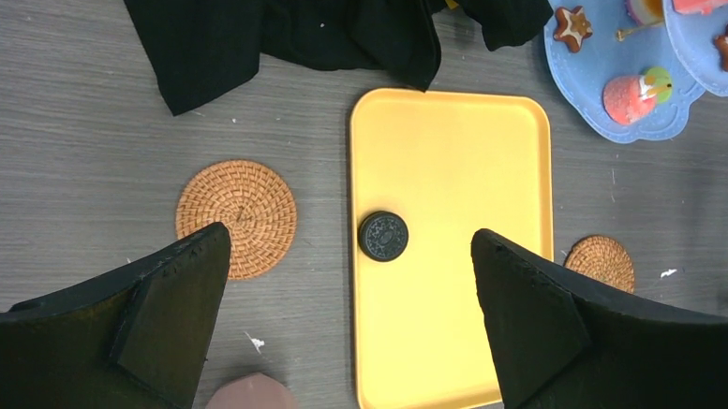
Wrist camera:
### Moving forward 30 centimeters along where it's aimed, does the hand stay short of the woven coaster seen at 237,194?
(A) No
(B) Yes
(A)

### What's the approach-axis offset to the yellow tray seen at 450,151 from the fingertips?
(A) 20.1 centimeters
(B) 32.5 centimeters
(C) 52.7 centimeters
(A)

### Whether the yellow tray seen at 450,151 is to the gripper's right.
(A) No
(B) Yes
(B)

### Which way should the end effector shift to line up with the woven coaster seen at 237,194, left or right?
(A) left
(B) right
(A)

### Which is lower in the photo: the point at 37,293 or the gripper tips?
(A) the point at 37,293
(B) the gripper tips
(A)

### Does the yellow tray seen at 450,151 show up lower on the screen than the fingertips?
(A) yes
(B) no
(B)

